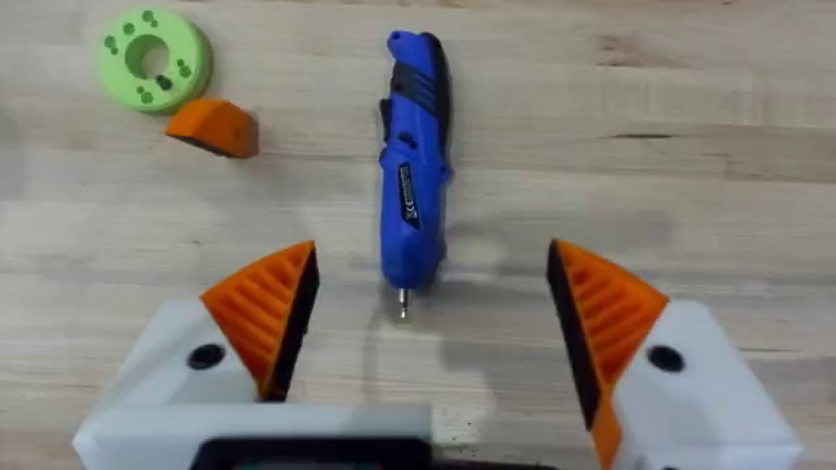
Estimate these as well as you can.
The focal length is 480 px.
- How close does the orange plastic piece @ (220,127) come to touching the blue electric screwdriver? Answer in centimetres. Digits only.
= 10.9
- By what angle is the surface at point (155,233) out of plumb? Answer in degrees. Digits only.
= 90
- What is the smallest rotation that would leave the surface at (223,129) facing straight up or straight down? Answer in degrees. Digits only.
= 85
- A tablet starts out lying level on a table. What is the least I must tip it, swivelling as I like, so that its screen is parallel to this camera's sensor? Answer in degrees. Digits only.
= 3
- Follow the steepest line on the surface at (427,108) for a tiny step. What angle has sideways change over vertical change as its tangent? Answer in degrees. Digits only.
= 77
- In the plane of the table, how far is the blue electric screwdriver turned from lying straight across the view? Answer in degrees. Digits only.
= 90
